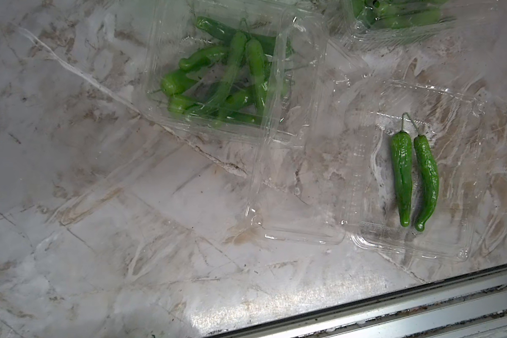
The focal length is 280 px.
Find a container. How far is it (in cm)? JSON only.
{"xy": [185, 1], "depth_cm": 33.4}
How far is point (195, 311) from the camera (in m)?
0.330
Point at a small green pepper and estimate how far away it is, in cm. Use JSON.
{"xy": [208, 55], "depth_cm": 30.1}
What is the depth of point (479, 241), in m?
0.361
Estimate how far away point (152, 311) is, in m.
0.326
